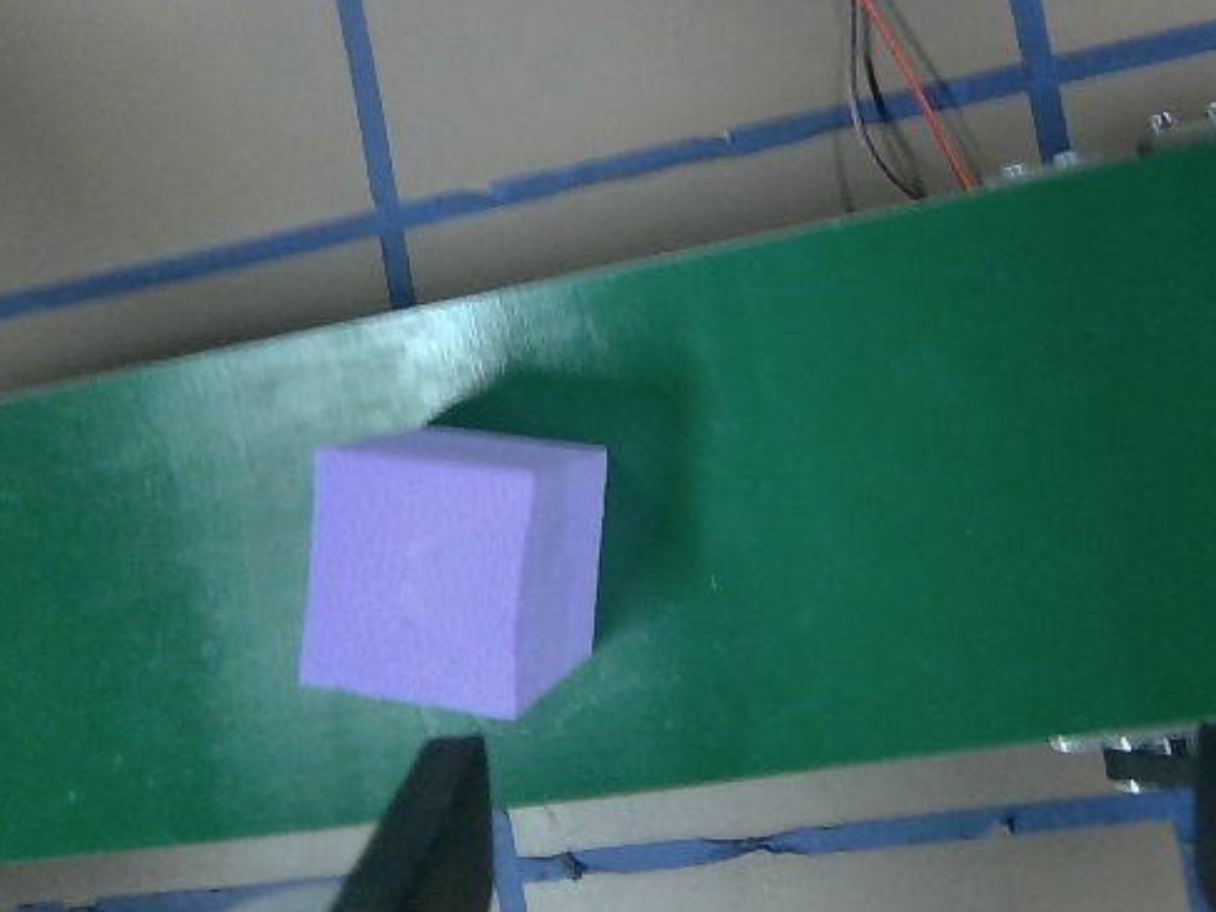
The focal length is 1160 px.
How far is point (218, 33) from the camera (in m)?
0.44
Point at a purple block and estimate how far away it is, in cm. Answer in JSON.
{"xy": [453, 535], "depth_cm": 29.0}
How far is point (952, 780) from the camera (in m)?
0.39
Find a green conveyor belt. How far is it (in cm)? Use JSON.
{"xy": [1147, 441], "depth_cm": 30.7}
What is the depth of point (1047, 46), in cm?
38.1
